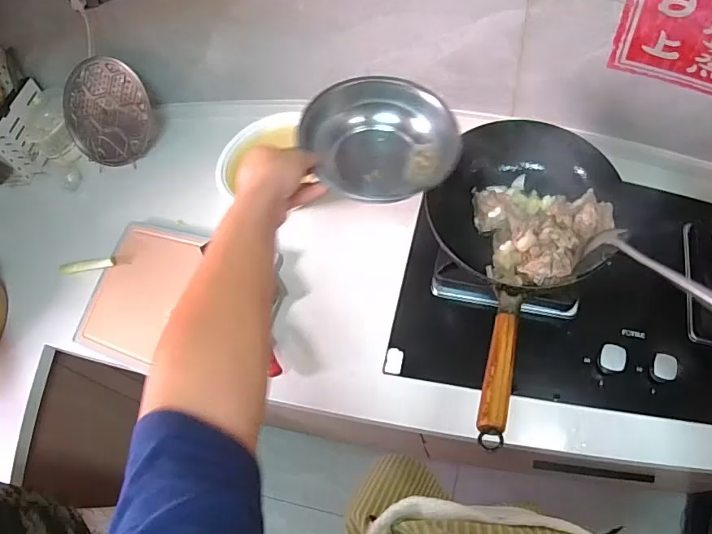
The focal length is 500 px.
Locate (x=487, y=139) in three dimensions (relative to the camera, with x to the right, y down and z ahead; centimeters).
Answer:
(19.2, -19.7, 72.0)

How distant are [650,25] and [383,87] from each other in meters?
0.431

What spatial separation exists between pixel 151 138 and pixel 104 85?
17.3cm

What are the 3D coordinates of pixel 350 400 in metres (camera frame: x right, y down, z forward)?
(-0.011, 0.198, 0.729)

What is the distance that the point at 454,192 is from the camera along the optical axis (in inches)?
29.47

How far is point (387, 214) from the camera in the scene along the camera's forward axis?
87.4cm

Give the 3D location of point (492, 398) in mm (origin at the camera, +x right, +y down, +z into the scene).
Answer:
(148, 142, 512)

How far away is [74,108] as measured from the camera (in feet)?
3.237

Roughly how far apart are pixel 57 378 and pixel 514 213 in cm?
95.4

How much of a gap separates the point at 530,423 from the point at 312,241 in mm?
672

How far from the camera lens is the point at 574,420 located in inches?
42.28

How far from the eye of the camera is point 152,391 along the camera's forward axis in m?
0.339

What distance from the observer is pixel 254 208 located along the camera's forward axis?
434mm

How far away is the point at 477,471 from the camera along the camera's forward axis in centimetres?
133.9

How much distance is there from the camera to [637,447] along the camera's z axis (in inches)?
37.13

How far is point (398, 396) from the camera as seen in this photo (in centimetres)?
72.0
